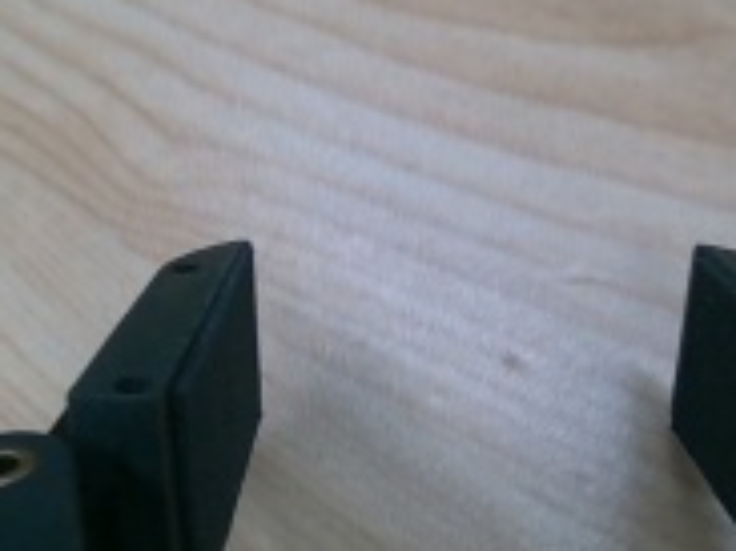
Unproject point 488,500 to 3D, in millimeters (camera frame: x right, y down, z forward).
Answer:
(15, 27, 106)

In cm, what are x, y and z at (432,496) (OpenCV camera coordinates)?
(0.8, 2.7, 10.7)

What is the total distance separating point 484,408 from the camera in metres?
0.11

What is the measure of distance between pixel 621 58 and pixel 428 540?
82 mm

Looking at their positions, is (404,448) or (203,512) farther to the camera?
(404,448)

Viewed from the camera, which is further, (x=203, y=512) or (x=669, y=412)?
(x=669, y=412)

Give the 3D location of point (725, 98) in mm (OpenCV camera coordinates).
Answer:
(55, -27, 133)

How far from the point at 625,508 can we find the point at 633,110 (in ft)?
0.20

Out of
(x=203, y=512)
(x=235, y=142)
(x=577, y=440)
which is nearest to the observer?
(x=203, y=512)

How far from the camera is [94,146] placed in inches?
5.39

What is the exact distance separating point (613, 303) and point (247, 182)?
0.06 m

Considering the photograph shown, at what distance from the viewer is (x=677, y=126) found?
13.1 cm

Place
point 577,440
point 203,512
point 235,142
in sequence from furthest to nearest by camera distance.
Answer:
1. point 235,142
2. point 577,440
3. point 203,512

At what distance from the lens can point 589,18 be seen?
0.14 metres

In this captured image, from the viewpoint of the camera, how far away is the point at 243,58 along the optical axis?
0.14m

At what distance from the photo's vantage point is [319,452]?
0.11m

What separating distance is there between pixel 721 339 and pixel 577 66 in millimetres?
66

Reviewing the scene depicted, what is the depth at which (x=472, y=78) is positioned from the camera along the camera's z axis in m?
0.14

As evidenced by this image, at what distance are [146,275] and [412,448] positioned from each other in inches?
1.78

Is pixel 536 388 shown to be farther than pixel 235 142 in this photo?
No

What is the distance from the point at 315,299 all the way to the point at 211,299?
0.04 m

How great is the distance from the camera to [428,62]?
14.1 cm

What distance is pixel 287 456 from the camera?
0.363 ft
